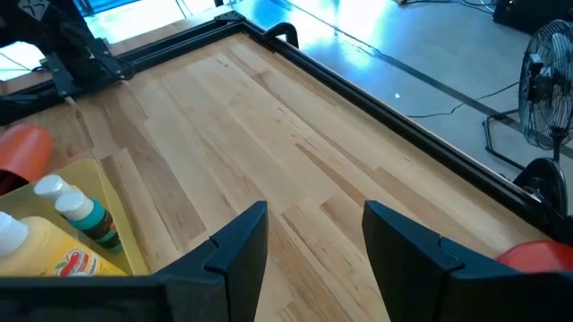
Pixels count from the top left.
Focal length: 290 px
> Left or right: where is the larger yellowish bottle @ (40, 250) relative to the jaws?
Left
> my fingertips and the cap @ (74, 205): how far apart?
About 12 in
> If the hand keeps moving straight where it points, how far until the fingertips are level with the larger yellowish bottle @ (40, 250)?
About 4 in
